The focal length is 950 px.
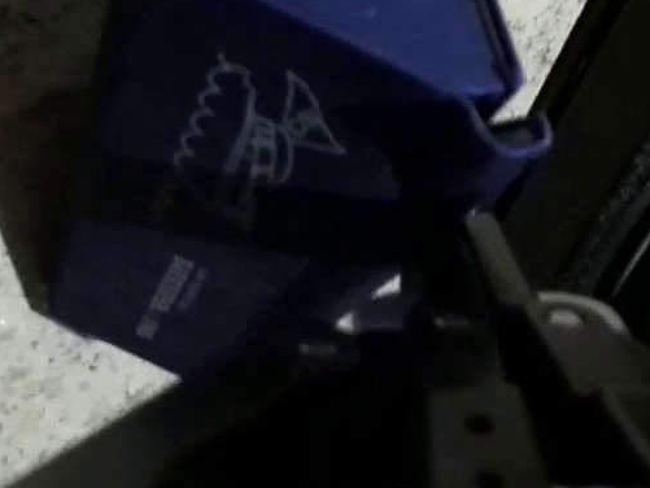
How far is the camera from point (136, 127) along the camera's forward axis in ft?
0.557

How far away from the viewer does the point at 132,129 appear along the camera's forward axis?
17.1 cm

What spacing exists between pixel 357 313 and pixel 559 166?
0.289 m

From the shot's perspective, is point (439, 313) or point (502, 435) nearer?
point (502, 435)

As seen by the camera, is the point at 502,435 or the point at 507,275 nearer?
the point at 502,435

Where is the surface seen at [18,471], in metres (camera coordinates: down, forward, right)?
(0.082, 0.345, -0.110)

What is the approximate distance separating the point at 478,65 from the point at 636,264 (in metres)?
0.391

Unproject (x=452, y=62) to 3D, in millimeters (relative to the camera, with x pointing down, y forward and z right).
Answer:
(-29, 150, 20)

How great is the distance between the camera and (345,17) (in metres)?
0.146

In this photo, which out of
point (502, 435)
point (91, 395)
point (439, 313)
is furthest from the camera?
point (91, 395)

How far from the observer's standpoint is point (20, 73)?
0.220 meters

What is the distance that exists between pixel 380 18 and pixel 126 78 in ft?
0.150

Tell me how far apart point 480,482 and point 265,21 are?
81 millimetres

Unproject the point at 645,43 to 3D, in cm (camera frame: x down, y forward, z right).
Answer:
(-8.5, 40.2, 13.4)

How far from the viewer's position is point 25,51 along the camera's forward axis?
0.217 metres

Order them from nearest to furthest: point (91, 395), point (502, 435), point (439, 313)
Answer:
point (502, 435) < point (439, 313) < point (91, 395)

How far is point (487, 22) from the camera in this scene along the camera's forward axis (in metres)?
0.152

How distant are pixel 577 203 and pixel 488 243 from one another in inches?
12.30

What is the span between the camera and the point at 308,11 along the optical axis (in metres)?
0.144

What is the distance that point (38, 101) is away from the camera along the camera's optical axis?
0.231m

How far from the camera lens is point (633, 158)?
425 mm

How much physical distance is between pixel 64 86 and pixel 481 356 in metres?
0.150
